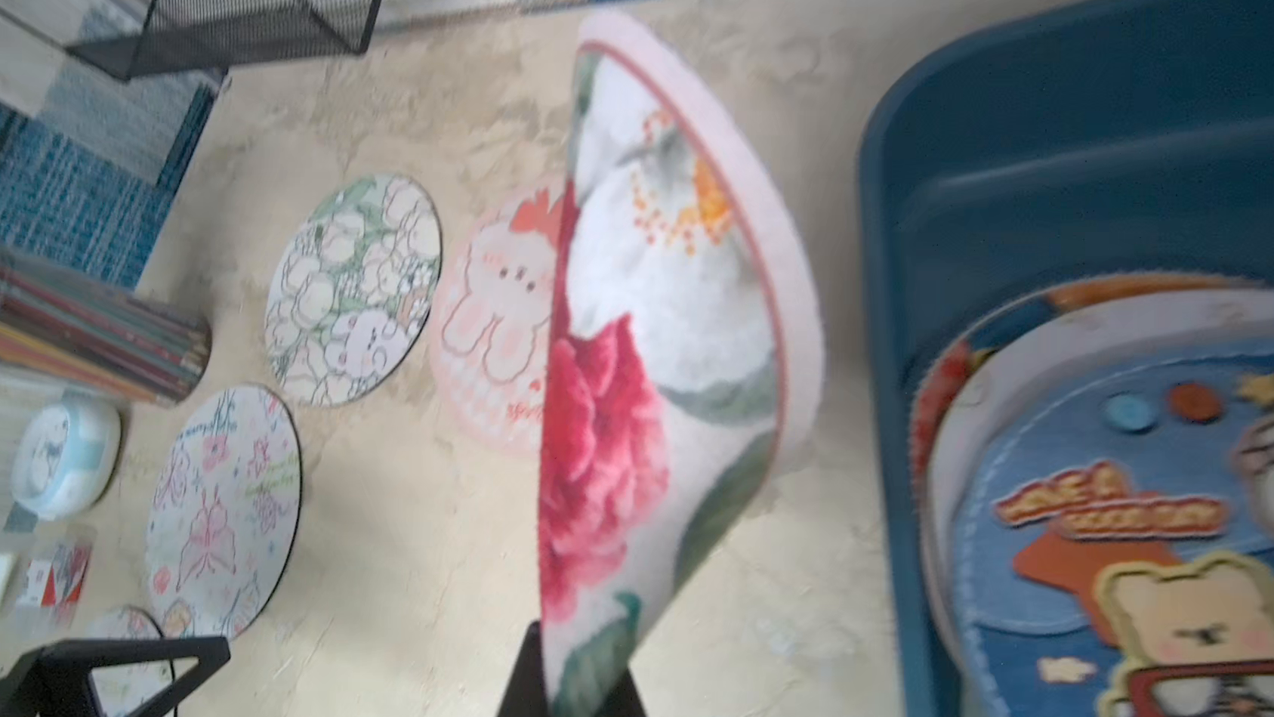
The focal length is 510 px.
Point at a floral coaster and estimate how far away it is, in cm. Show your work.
Location: (348, 300)
Edges: (300, 401), (406, 178)
Size in pixels = sqrt((406 - 300)^2 + (401 - 178)^2) = 247 px
Actual size: about 18.4 cm
Depth = focal length * actual size / size in pixels = 510 * 18.4 / 247 = 38.0 cm
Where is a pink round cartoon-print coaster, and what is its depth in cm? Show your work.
Location: (495, 290)
Edges: (480, 440), (501, 206)
Size in pixels = sqrt((501 - 480)^2 + (440 - 206)^2) = 235 px
Actual size: about 15.4 cm
Depth = focal length * actual size / size in pixels = 510 * 15.4 / 235 = 33.4 cm
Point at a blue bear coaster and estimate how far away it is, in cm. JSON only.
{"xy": [1129, 533], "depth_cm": 17.5}
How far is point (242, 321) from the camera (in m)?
0.451
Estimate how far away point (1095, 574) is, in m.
0.176
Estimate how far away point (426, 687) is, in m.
0.295
